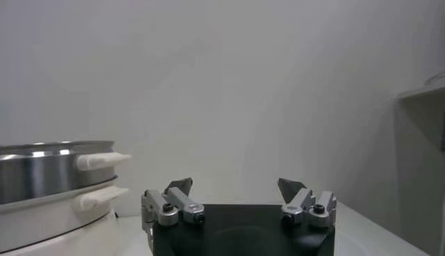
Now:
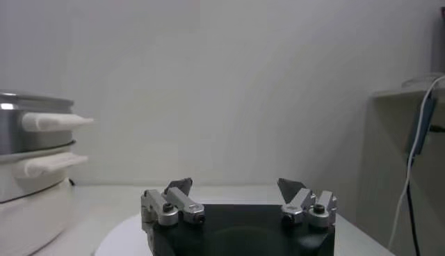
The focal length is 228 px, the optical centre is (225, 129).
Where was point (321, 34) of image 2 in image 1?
[331, 46]
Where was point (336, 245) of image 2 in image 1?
[376, 255]
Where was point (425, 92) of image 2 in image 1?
out of view
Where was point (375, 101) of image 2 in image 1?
[401, 102]
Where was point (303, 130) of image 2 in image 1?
[328, 141]
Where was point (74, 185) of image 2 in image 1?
[117, 217]
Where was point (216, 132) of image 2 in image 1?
[242, 154]
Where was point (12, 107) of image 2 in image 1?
[68, 152]
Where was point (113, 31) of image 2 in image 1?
[140, 76]
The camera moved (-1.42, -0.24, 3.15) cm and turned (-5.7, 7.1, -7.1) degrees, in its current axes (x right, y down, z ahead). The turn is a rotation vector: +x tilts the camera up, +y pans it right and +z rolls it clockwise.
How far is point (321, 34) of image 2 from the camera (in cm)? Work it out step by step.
Match in image 1: (331, 46)
Lens distortion: small
Corrected for the turn = (331, 46) rotated by (5.7, -7.1, 7.1) degrees = (312, 36)
Parallax in x = 312 − 321 = -9 px, too small to triangulate
Depth by eye ≈ 67.9 cm
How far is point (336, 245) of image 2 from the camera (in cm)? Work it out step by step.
Match in image 1: (376, 255)
Lens distortion: small
Corrected for the turn = (376, 255) rotated by (5.7, -7.1, 7.1) degrees = (319, 234)
Parallax in x = 319 − 336 = -17 px
Pixels from centre = 319 − 225 = 94 px
Depth = (focal length × move right − pixels from centre × move ahead) / parallax = (228 × (-1.42) − 94 × 3.15) / (-17) = (-323.76 − 296.1) / (-17) = -619.86 / (-17) = 36.5 cm
